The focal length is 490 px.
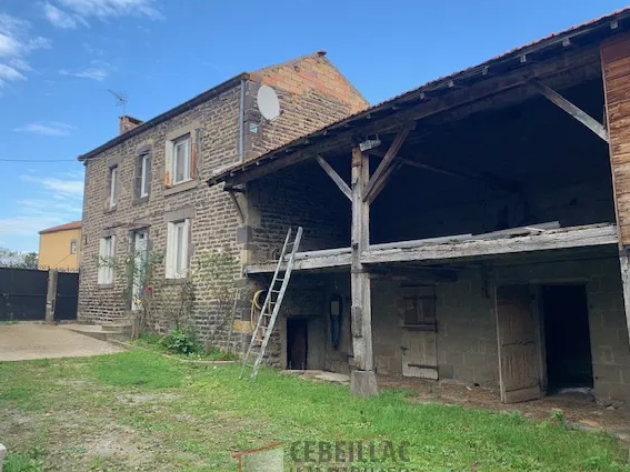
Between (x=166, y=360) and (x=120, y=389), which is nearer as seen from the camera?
(x=120, y=389)

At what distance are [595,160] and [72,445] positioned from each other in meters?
8.40

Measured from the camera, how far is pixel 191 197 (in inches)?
487

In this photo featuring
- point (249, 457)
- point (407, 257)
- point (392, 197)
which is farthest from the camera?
point (392, 197)

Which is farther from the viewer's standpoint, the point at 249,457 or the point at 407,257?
the point at 407,257

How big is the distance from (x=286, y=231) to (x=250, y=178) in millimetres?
1846

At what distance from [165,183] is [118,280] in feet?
12.0

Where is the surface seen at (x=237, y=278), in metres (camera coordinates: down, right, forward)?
(0.90, -1.66, 10.58)

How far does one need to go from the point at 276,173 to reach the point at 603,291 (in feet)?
21.6

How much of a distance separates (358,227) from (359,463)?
12.8ft

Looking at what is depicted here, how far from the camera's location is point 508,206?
9388 mm

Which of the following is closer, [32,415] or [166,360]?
[32,415]

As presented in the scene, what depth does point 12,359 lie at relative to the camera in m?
9.69

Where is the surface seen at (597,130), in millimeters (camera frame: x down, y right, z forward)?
(-1059, 2830, 4906)

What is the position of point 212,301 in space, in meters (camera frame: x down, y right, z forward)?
(1.46, -2.29, 11.08)

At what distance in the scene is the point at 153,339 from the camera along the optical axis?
12149 mm

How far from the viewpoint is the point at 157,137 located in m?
14.0

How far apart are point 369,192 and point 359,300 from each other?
165cm

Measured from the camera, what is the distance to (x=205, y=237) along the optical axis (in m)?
11.7

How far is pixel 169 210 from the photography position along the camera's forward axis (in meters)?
13.1

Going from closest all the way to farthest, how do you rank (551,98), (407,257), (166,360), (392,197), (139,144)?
(551,98) < (407,257) < (166,360) < (392,197) < (139,144)

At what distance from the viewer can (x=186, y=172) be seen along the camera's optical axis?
1301 centimetres

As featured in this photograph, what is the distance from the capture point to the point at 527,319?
27.4ft
